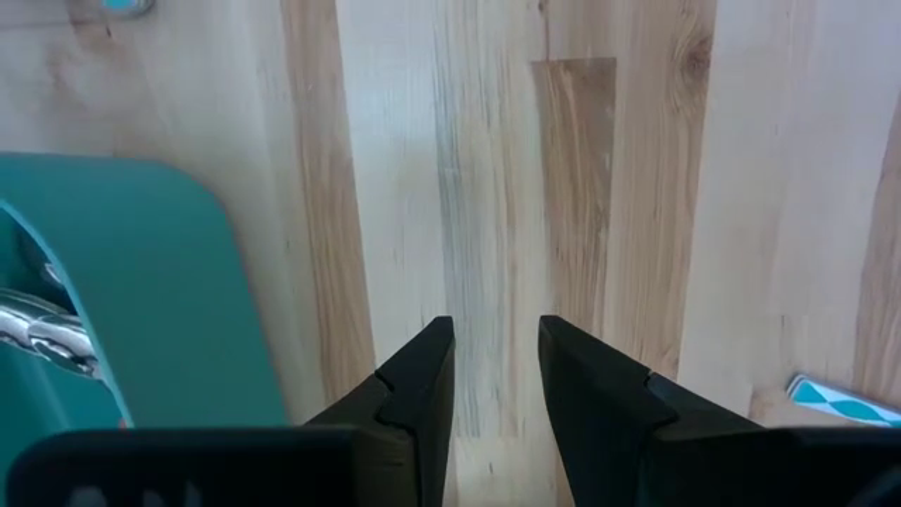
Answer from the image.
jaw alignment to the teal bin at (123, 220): Left by 129 mm and up by 13 mm
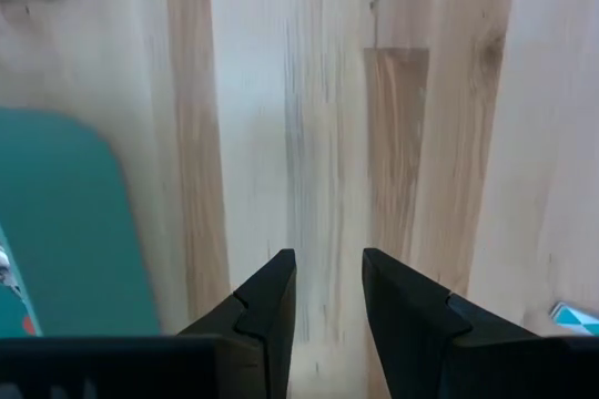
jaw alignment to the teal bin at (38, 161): Left by 127 mm and up by 19 mm
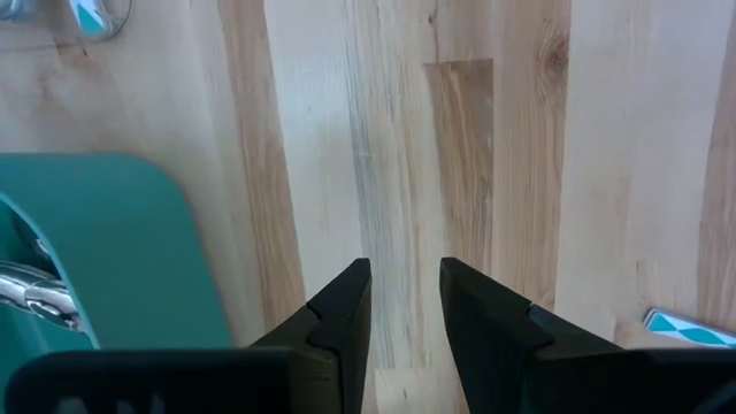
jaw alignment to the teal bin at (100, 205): Left by 131 mm and up by 2 mm
